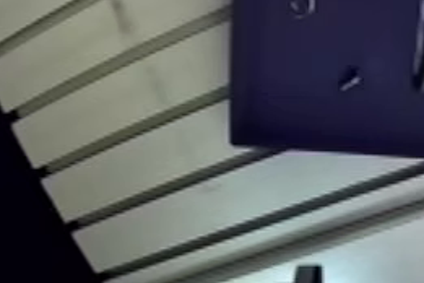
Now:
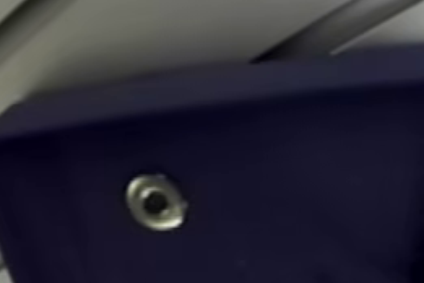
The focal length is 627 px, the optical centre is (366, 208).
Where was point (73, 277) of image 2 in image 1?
[250, 32]
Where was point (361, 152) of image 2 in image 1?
[393, 0]
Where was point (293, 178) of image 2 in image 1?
[362, 6]
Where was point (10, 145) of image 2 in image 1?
out of view
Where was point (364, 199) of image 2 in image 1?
[390, 21]
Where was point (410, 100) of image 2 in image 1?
out of view
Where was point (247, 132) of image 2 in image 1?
out of view
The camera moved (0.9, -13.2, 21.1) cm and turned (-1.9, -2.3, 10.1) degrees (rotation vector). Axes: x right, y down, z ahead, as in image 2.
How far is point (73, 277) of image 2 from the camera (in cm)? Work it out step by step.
Same point in image 1: (250, 32)
Lens distortion: too large to triangulate
Estimated depth ≈ 17.1 cm
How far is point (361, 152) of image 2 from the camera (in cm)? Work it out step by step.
Same point in image 1: (393, 0)
Lens distortion: too large to triangulate
Estimated depth ≈ 16.5 cm
